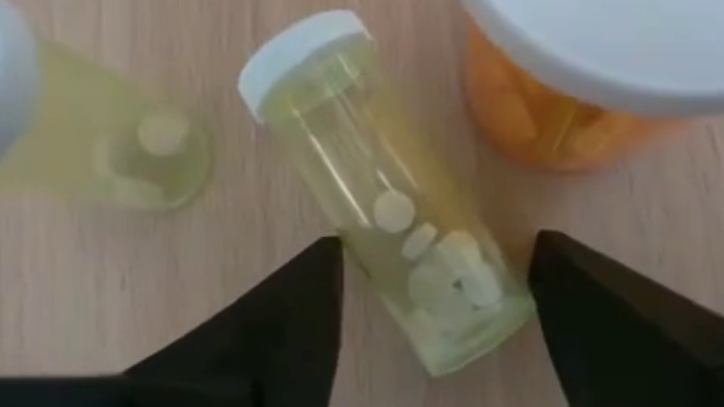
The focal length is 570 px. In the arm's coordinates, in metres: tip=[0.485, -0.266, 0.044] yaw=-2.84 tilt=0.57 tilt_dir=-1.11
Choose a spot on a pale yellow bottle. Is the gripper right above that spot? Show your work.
Pale yellow bottle: at (390, 223)
Going straight down, the gripper lands at: (441, 259)
Error right in the image ~ -0.009 m
Error up in the image ~ 0.006 m
Image right, in the arm's axes = (cos(yaw), sin(yaw)) = (cos(-2.84), sin(-2.84)) = (-0.955, -0.297)
Image up, in the arm's axes = (-sin(yaw), cos(yaw)) = (0.297, -0.955)
Move = error right * image right + error up * image up = -0.009 * (-0.955, -0.297) + 0.006 * (0.297, -0.955) = (0.010, -0.003) m
Goal = tip + move = (0.485, -0.266) + (0.010, -0.003) = (0.495, -0.269) m
Distance to move = sqrt(0.010**2 + (-0.003)**2) = 0.010 m
Lined up (within 0.02 m)? 0.010 < 0.02, so yes
